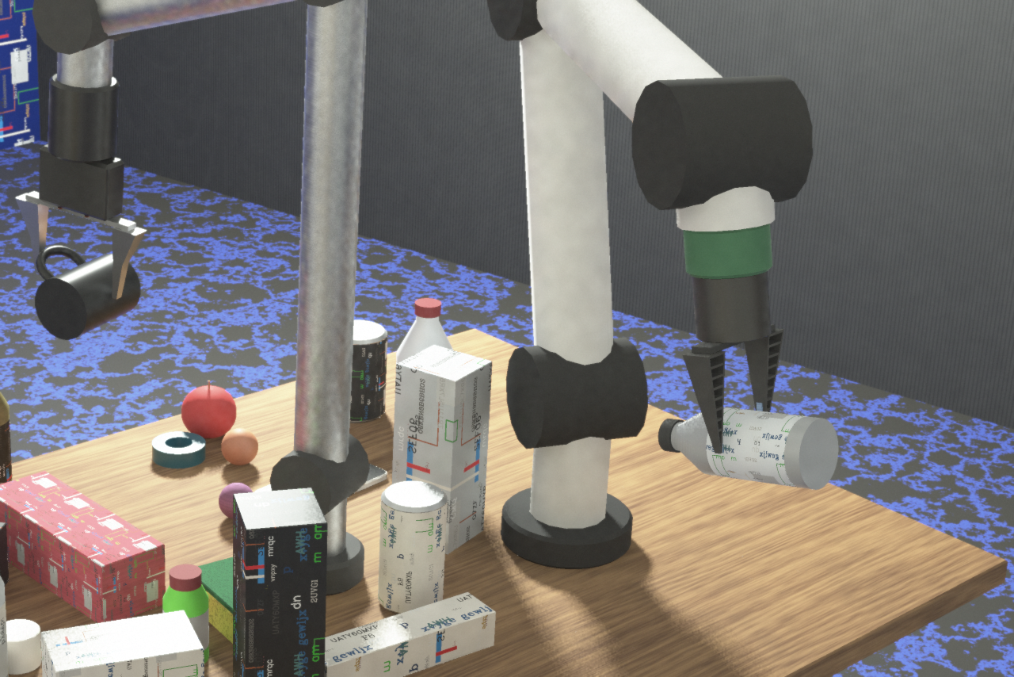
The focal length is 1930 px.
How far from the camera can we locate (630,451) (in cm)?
233.7

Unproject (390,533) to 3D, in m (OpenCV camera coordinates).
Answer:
(-0.115, 0.193, 1.911)

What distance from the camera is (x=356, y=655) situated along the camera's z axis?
1.789 meters

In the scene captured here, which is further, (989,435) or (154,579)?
(989,435)

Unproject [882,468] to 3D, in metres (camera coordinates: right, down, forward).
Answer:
(0.816, 0.281, 4.196)

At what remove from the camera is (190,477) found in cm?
220.7

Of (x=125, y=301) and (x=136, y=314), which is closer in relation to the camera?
(x=125, y=301)

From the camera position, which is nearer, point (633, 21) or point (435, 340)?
point (633, 21)

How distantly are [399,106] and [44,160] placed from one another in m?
3.327

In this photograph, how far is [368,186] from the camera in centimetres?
541.1

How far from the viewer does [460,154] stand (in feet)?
17.008

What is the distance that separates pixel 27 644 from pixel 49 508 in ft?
0.685

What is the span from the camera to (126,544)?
190.7cm

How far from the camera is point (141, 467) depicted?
2226mm

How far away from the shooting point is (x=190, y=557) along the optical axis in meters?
2.030

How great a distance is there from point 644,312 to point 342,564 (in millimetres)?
3058

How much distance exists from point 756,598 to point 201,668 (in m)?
0.611
